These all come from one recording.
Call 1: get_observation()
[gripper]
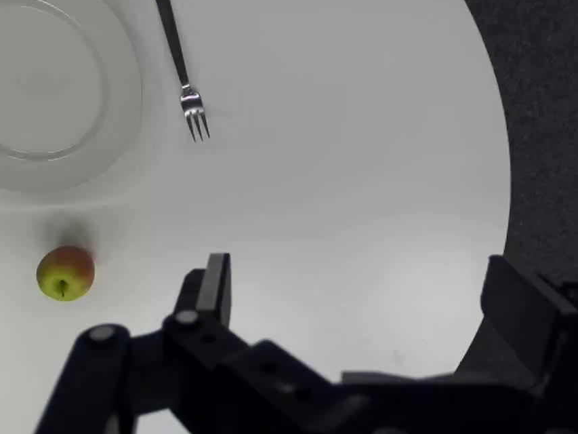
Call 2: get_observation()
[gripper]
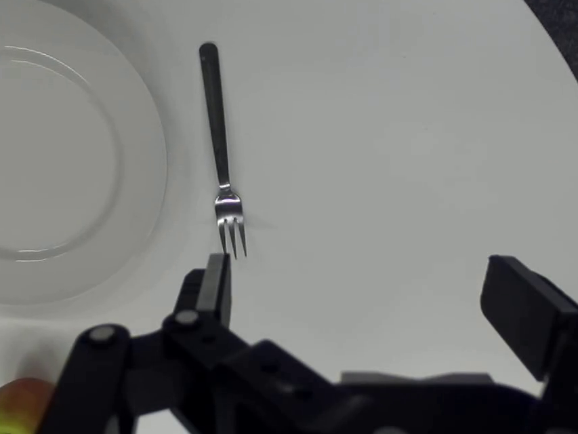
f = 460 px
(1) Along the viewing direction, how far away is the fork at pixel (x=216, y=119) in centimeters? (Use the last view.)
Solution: approx. 40.1 centimetres
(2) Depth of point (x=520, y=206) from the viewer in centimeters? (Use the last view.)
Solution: approx. 46.3 centimetres
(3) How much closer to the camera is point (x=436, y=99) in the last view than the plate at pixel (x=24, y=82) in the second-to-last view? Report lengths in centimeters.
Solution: 7.7 centimetres
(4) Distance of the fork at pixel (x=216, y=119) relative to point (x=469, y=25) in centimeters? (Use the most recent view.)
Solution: approx. 23.8 centimetres
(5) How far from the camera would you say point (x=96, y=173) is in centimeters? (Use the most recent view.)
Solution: approx. 39.4 centimetres
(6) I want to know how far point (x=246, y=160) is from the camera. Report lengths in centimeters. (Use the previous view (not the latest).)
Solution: approx. 60.2 centimetres
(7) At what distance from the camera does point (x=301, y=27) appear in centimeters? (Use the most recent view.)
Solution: approx. 39.8 centimetres
